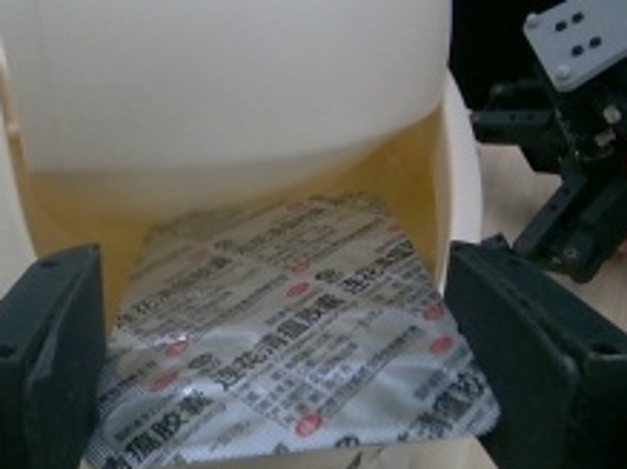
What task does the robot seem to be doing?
Putting a medicine pack into a bin
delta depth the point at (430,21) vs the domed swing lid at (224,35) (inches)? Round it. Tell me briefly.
Around 1 inch, I think.
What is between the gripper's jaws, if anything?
A foil blister pack with printed writing
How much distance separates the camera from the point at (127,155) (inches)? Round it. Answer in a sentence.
I'd estimate 4 inches.
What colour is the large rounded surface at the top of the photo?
It is white.
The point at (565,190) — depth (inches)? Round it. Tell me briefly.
Roughly 13 inches.
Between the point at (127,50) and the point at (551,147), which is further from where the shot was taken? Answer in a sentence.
The farther one is the point at (551,147).
